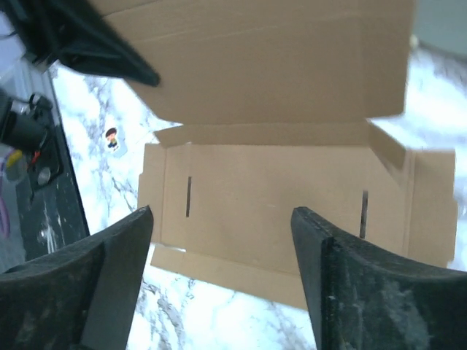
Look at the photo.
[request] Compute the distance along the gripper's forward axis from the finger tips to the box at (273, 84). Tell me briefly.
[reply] That'd be 12.0 centimeters.
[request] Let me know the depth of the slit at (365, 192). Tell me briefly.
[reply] It's 26.4 centimeters away.
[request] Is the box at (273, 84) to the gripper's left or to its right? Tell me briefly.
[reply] That's right.
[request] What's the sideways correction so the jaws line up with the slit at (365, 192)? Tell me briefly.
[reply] I'd say 12.9 centimeters to the right.
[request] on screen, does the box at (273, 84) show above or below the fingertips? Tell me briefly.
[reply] The box at (273, 84) appears above the fingertips in the camera image.
